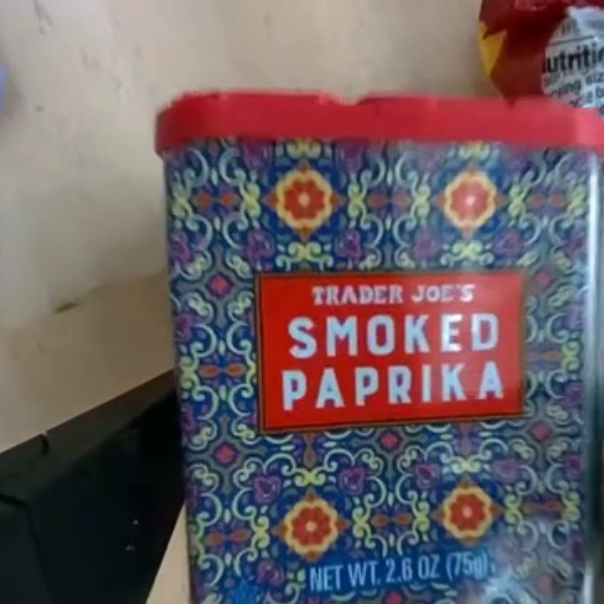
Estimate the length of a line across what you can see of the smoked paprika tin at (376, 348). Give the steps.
True span ≈ 5.8 cm
Edges: (177, 348), (598, 348)
Span in the image = 598 − 177 = 421 px
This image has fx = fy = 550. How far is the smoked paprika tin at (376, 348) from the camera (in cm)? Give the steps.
Distance = focal length × true span ÷ span in the image = 550 × 5.8 ÷ 421 = 7.6 cm
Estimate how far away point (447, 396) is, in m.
0.076
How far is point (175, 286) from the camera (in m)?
0.071
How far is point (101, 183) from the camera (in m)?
0.112
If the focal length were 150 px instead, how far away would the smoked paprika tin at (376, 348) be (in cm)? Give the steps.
Distance = focal length × true span ÷ span in the image = 150 × 5.8 ÷ 421 = 2.1 cm
